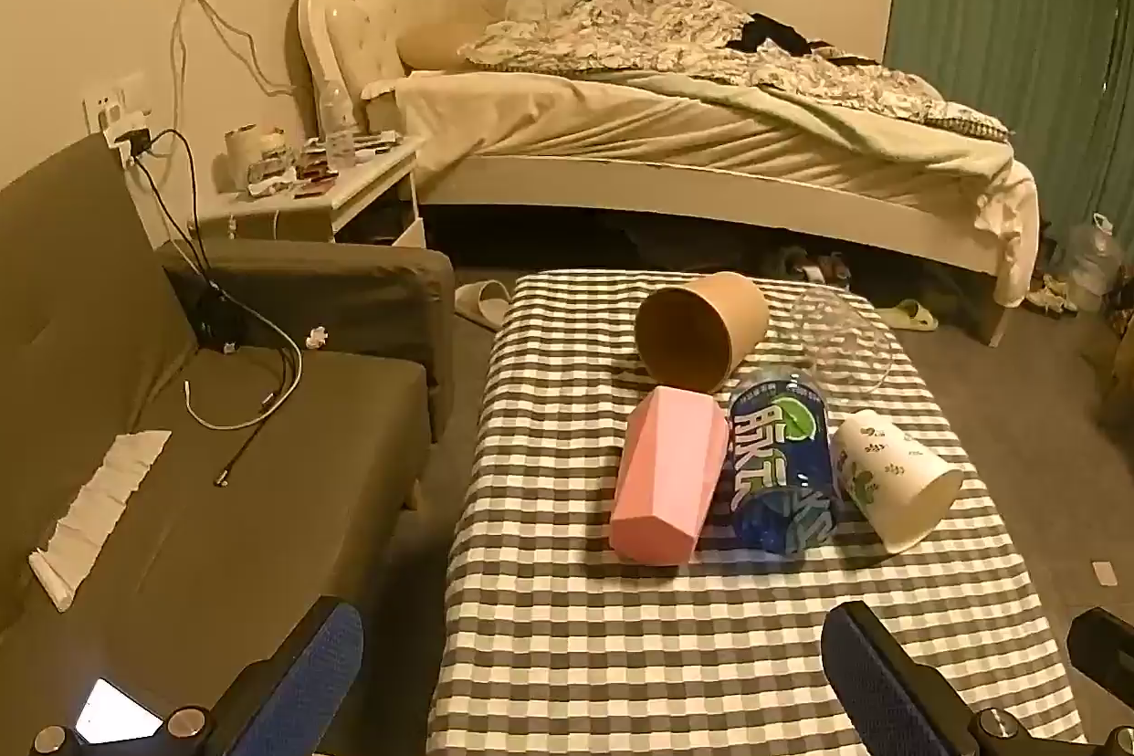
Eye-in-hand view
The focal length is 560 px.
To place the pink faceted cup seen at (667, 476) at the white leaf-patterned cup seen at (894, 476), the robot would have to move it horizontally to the right in the image.
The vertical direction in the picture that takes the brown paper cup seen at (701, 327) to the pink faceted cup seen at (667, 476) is down.
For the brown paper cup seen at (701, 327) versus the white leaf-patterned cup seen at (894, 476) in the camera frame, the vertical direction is up.
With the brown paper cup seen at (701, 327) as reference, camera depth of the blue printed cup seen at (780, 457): closer.
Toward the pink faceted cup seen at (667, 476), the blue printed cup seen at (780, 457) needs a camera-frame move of 6cm left, 1cm down and 0cm forward.
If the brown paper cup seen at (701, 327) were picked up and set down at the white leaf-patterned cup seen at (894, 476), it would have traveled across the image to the right.
